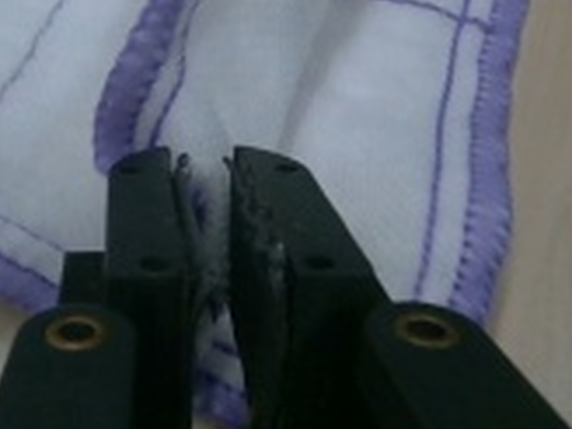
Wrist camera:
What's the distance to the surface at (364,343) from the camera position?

7.4 cm

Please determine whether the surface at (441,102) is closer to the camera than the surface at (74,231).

nope

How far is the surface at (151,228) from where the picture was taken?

8.3 cm

